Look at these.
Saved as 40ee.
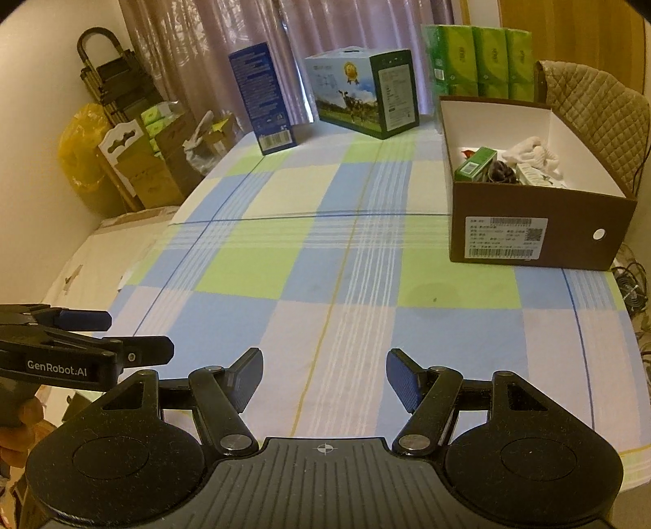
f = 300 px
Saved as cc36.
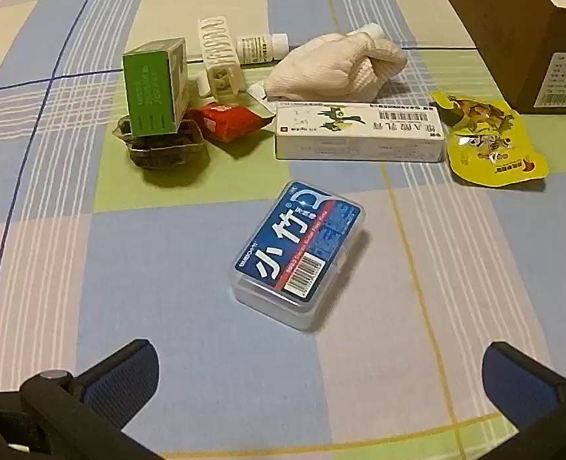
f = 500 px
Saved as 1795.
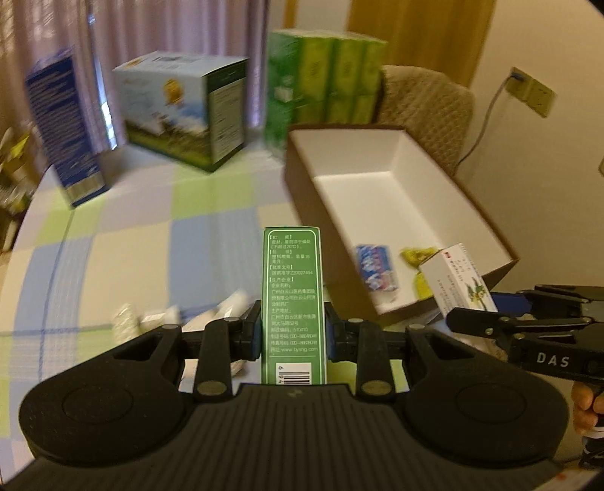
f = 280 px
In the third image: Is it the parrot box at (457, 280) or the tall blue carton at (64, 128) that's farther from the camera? tall blue carton
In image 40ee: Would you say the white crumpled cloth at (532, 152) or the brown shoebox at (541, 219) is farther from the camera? white crumpled cloth
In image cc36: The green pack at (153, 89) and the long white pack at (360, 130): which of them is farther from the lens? long white pack
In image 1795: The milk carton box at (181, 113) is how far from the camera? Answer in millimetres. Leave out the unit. 442
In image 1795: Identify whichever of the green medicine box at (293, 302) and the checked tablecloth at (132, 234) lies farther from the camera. checked tablecloth
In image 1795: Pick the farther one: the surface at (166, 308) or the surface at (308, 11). surface at (308, 11)
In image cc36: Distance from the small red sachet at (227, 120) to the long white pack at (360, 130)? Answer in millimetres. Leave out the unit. 99
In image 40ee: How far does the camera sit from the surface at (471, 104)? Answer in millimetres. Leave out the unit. 472
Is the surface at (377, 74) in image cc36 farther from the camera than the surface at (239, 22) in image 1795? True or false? False.
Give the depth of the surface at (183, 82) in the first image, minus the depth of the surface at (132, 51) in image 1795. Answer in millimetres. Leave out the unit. 550
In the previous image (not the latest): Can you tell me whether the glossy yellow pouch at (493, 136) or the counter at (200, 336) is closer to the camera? counter
